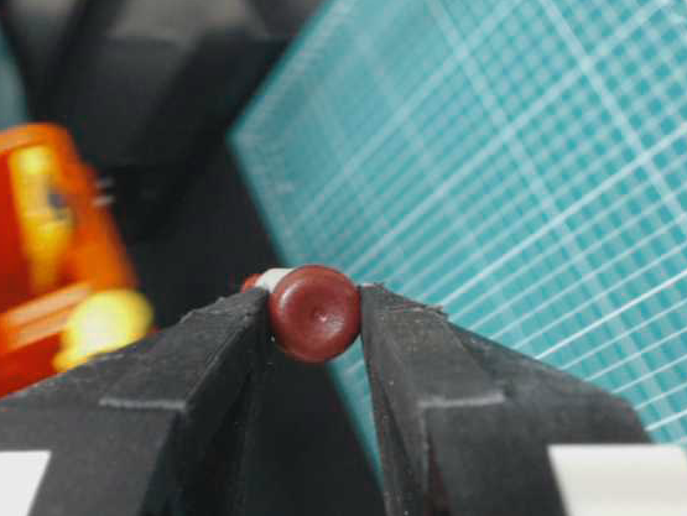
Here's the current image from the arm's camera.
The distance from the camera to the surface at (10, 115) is 718 mm.
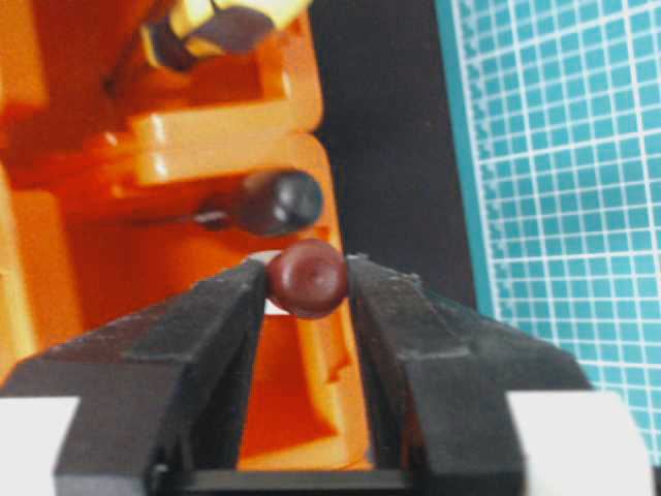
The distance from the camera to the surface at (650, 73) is 272 mm.
